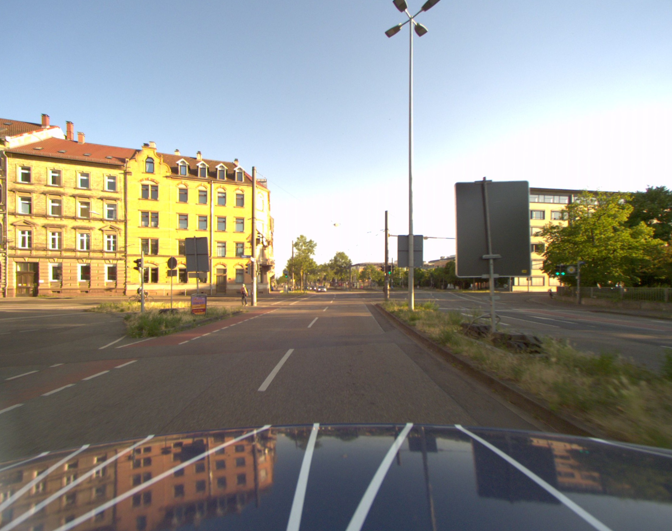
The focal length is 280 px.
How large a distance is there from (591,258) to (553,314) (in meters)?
10.5

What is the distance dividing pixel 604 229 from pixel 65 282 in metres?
52.9

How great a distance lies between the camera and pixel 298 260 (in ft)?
176

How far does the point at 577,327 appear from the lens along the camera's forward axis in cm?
1161

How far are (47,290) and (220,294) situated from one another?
1844 centimetres

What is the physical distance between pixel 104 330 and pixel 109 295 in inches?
1073

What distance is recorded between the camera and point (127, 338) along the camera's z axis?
8.47 metres

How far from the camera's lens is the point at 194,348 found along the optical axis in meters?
7.22

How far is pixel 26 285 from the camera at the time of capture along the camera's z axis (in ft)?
92.0

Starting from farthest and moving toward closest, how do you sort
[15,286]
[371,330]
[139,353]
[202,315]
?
[15,286]
[202,315]
[371,330]
[139,353]

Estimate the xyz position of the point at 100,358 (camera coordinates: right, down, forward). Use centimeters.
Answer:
(-579, 228, 618)

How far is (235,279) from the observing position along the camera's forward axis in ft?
119

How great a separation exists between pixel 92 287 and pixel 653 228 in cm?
6082

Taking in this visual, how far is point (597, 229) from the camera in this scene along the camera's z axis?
80.9ft

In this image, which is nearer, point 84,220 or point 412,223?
point 412,223

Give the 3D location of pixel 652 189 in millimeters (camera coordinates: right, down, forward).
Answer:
(34292, -8042, 33462)

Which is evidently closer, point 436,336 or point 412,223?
point 436,336

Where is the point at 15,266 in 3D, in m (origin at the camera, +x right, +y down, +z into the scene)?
(-35.14, 0.12, 27.67)

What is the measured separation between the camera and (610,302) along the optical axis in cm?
2057

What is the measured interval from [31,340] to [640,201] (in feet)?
164

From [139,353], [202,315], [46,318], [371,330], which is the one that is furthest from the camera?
[46,318]

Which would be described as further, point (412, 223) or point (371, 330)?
point (412, 223)

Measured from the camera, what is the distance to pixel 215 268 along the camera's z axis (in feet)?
116
